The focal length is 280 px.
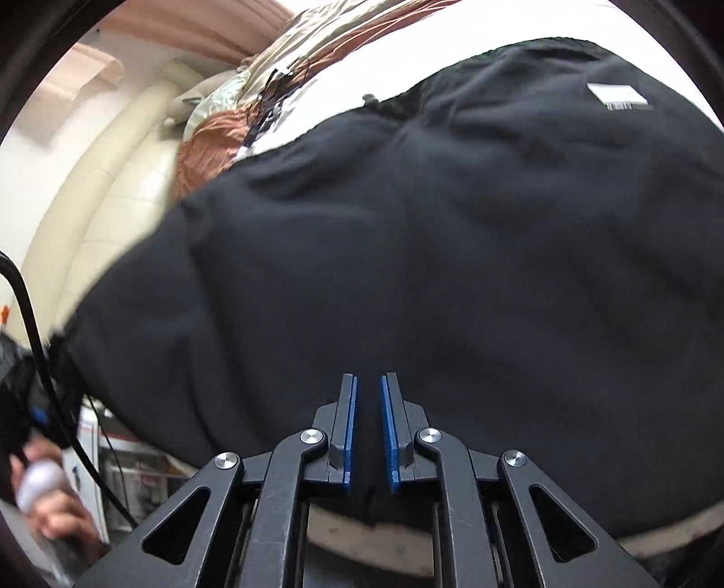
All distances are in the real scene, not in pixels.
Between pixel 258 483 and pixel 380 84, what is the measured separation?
44.9 cm

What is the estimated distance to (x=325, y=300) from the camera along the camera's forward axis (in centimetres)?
14.5

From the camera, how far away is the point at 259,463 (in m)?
0.068

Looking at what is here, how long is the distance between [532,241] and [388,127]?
0.481 ft

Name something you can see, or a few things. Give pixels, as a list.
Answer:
- white label [620, 97]
- black cable [32, 326]

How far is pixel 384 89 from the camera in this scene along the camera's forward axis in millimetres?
292

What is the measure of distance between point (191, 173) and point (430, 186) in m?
0.955

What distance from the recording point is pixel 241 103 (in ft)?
2.421

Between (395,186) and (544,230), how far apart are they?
90 mm

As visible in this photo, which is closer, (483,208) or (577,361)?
(577,361)

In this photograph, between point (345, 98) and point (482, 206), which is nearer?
point (482, 206)

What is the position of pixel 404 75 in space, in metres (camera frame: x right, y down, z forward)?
(0.052, -0.320, 0.278)

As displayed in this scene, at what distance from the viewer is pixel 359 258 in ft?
0.482

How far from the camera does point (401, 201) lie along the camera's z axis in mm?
150

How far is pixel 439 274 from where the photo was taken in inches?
5.09

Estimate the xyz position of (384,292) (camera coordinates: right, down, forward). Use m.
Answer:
(0.009, -0.009, 0.138)

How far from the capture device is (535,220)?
110 mm

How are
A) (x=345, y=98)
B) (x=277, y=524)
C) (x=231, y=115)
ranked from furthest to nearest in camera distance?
1. (x=231, y=115)
2. (x=345, y=98)
3. (x=277, y=524)
